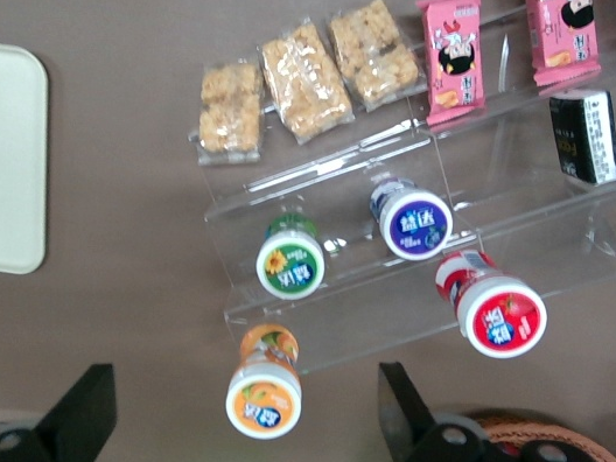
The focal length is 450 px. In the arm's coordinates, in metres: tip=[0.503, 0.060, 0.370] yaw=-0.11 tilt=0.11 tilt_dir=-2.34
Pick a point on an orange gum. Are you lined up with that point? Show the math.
Orange gum: at (264, 390)
Where the gripper would land: (293, 189)
Error right in the image ≈ -0.013 m
Error up in the image ≈ -0.107 m
Image right, in the arm's axes = (cos(yaw), sin(yaw)) = (cos(-0.11), sin(-0.11)) = (0.994, -0.110)
Image up, in the arm's axes = (-sin(yaw), cos(yaw)) = (0.110, 0.994)
Move = error right * image right + error up * image up = -0.013 * (0.994, -0.110) + (-0.107) * (0.110, 0.994) = (-0.025, -0.105) m
New position = tip + move = (0.503, 0.060) + (-0.025, -0.105) = (0.478, -0.045) m
Distance to move = sqrt((-0.025)^2 + (-0.105)^2) = 0.108 m
Lined up (within 0.02 m)? 0.108 >= 0.02, so no
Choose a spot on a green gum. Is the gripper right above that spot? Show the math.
Green gum: at (291, 258)
Where the gripper would land: (293, 189)
Error right in the image ≈ 0.004 m
Error up in the image ≈ -0.029 m
Image right, in the arm's axes = (cos(yaw), sin(yaw)) = (cos(-0.11), sin(-0.11)) = (0.994, -0.110)
Image up, in the arm's axes = (-sin(yaw), cos(yaw)) = (0.110, 0.994)
Move = error right * image right + error up * image up = 0.004 * (0.994, -0.110) + (-0.029) * (0.110, 0.994) = (0.001, -0.029) m
New position = tip + move = (0.503, 0.060) + (0.001, -0.029) = (0.504, 0.031) m
Distance to move = sqrt(0.001^2 + (-0.029)^2) = 0.029 m
Lined up (within 0.02 m)? 0.029 >= 0.02, so no
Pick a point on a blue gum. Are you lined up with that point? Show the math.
Blue gum: at (415, 221)
Where the gripper would land: (293, 189)
Error right in the image ≈ 0.102 m
Error up in the image ≈ 0.001 m
Image right, in the arm's axes = (cos(yaw), sin(yaw)) = (cos(-0.11), sin(-0.11)) = (0.994, -0.110)
Image up, in the arm's axes = (-sin(yaw), cos(yaw)) = (0.110, 0.994)
Move = error right * image right + error up * image up = 0.102 * (0.994, -0.110) + 0.001 * (0.110, 0.994) = (0.101, -0.010) m
New position = tip + move = (0.503, 0.060) + (0.101, -0.010) = (0.604, 0.050) m
Distance to move = sqrt(0.101^2 + (-0.010)^2) = 0.101 m
Lined up (within 0.02 m)? 0.101 >= 0.02, so no
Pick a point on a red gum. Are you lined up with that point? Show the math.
Red gum: at (495, 307)
Where the gripper would land: (293, 189)
Error right in the image ≈ 0.145 m
Error up in the image ≈ -0.045 m
Image right, in the arm's axes = (cos(yaw), sin(yaw)) = (cos(-0.11), sin(-0.11)) = (0.994, -0.110)
Image up, in the arm's axes = (-sin(yaw), cos(yaw)) = (0.110, 0.994)
Move = error right * image right + error up * image up = 0.145 * (0.994, -0.110) + (-0.045) * (0.110, 0.994) = (0.139, -0.061) m
New position = tip + move = (0.503, 0.060) + (0.139, -0.061) = (0.642, -0.001) m
Distance to move = sqrt(0.139^2 + (-0.061)^2) = 0.152 m
Lined up (within 0.02 m)? 0.152 >= 0.02, so no
